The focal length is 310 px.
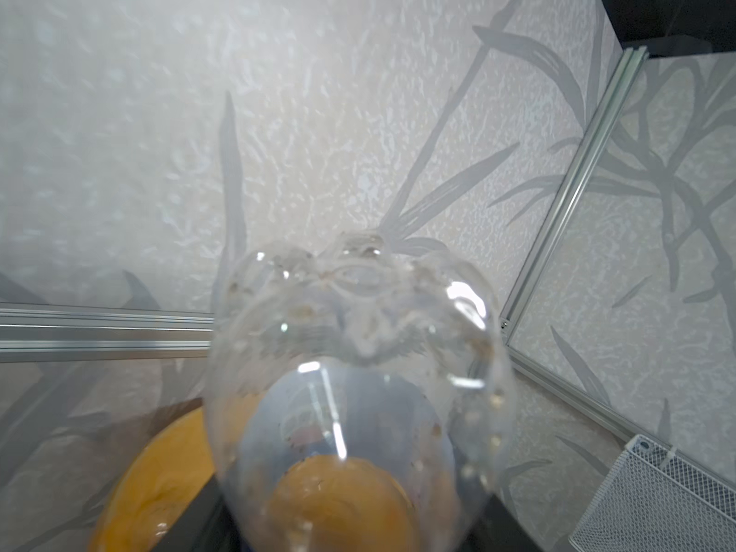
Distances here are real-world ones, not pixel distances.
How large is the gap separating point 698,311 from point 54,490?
892 mm

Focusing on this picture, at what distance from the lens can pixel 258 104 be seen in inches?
10.89

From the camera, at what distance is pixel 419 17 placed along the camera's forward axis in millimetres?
339

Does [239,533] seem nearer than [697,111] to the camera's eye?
Yes

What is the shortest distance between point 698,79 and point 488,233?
0.41 metres

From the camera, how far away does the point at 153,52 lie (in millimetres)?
220

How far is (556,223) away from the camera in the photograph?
0.67 m

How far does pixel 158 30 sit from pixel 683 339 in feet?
2.60

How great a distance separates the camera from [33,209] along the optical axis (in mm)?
210

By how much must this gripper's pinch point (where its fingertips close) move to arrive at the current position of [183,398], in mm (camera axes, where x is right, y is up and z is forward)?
(-202, -80, 244)

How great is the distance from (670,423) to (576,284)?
9.77 inches

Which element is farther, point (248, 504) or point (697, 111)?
point (697, 111)

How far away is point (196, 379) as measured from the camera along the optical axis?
34.0cm

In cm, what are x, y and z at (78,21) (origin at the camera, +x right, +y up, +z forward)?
(-19.4, 15.9, 19.2)

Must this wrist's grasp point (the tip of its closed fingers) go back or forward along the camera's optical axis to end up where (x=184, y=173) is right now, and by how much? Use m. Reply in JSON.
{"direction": "forward", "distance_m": 0.166}

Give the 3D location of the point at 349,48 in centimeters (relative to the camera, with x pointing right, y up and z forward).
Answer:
(-1.9, 21.2, 30.8)

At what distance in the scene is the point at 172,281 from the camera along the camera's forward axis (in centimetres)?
28.7

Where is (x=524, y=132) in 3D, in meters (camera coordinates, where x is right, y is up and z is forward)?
(0.255, 0.220, 0.529)

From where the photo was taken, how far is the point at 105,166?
22.6cm

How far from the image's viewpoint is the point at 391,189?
408 millimetres

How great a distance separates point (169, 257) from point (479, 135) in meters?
0.43

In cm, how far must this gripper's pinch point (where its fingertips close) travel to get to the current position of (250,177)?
26.9

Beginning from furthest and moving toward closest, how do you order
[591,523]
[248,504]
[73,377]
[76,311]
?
[591,523]
[73,377]
[76,311]
[248,504]

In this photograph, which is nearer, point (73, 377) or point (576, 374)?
point (73, 377)

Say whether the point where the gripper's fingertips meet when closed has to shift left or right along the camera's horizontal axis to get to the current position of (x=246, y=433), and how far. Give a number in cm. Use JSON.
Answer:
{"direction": "left", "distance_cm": 2.0}

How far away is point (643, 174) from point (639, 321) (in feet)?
0.81

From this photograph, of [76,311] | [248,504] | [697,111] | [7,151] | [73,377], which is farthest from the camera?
[697,111]
